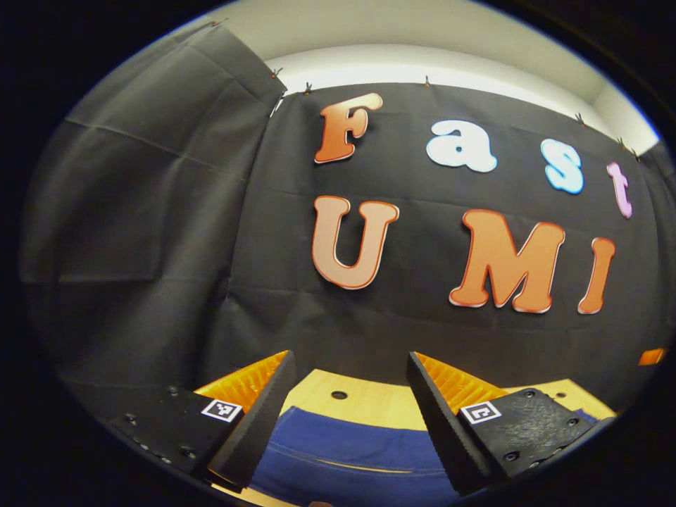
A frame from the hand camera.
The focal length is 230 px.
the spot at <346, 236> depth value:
30.5 in
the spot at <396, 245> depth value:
28.4 in
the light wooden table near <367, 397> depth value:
25.1 in
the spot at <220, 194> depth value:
30.0 in
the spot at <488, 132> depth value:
21.4 in
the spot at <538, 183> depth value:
20.0 in
